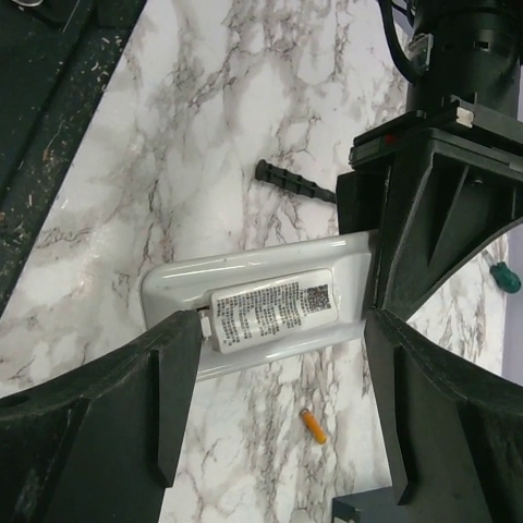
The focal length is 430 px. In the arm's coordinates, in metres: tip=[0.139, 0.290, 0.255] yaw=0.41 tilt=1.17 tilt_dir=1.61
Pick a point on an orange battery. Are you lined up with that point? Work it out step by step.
Orange battery: pixel (305, 414)
Where the gripper would land if it went straight down: (247, 322)
Gap right in the image ≈ 0.210 m
Gap up in the image ≈ -0.089 m
Image right, in the arm's axes = (cos(yaw), sin(yaw)) = (cos(0.41), sin(0.41)) = (0.917, 0.399)
Image up, in the arm's axes = (-sin(yaw), cos(yaw)) = (-0.399, 0.917)
Move = gap right × image right + gap up × image up = 0.210 × (0.917, 0.399) + (-0.089) × (-0.399, 0.917) = (0.228, 0.002) m
Target = tip + move = (0.139, 0.290) + (0.228, 0.002) = (0.367, 0.292) m
Distance to move = √(0.228² + 0.002²) = 0.228 m
Lined up (within 0.02 m)? 0.228 ≥ 0.02, so no
